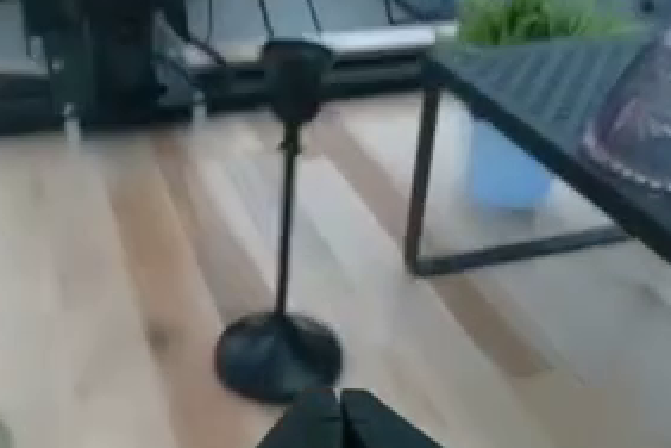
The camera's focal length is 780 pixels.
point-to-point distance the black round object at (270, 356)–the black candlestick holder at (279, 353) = 0.2 inches
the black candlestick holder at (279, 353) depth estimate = 15.7 inches
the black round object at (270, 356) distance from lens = 15.7 inches
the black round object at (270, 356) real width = 2.6 inches
